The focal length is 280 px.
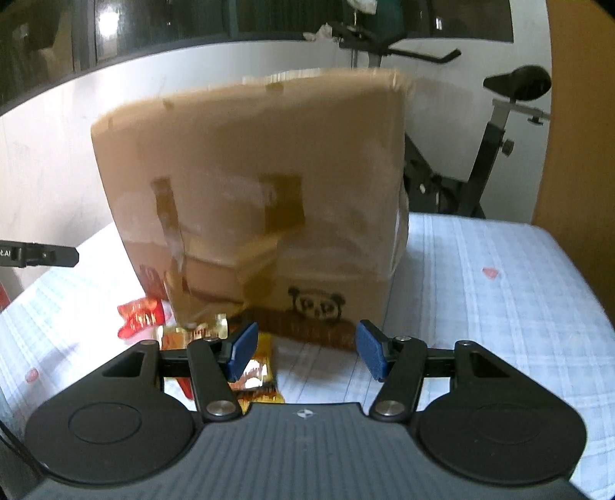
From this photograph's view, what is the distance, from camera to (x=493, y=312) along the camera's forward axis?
267 millimetres

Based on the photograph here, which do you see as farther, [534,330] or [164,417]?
[534,330]

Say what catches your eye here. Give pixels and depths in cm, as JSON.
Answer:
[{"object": "exercise bike", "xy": [496, 127], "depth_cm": 69.0}]

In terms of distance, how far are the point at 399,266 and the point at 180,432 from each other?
1.128 feet

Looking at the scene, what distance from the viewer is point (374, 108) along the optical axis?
13.6cm

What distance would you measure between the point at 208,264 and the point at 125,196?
0.119 metres

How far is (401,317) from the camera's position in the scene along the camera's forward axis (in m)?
0.282

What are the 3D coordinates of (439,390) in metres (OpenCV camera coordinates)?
(0.111, 0.111, 0.200)

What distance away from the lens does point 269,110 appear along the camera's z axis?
0.501 ft

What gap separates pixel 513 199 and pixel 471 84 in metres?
0.504

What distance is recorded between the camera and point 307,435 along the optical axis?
0.160ft

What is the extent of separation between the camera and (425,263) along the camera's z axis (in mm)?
358

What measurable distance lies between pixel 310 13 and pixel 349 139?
168.1 centimetres

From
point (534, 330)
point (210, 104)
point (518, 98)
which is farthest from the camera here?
point (518, 98)

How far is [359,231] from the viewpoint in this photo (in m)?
0.184

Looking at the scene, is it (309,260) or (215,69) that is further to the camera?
(215,69)

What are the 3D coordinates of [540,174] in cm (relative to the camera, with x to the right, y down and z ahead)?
(88.4, -31.0, 77.9)

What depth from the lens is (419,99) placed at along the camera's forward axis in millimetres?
1144
